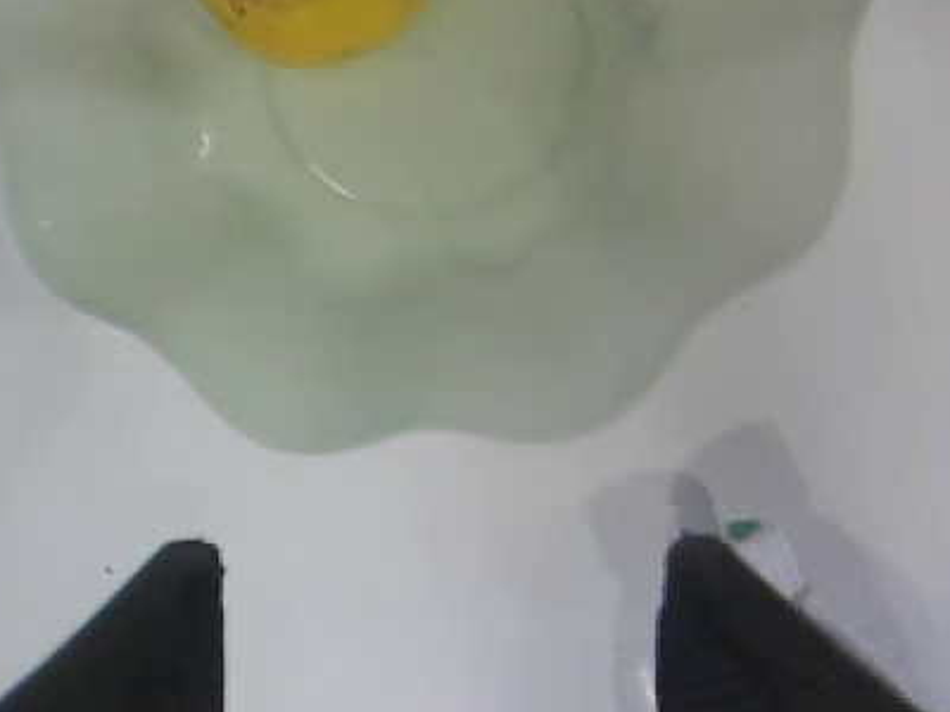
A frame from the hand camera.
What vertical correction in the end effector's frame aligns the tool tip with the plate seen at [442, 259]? down: 3 centimeters
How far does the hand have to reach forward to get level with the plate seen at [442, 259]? 21 centimeters
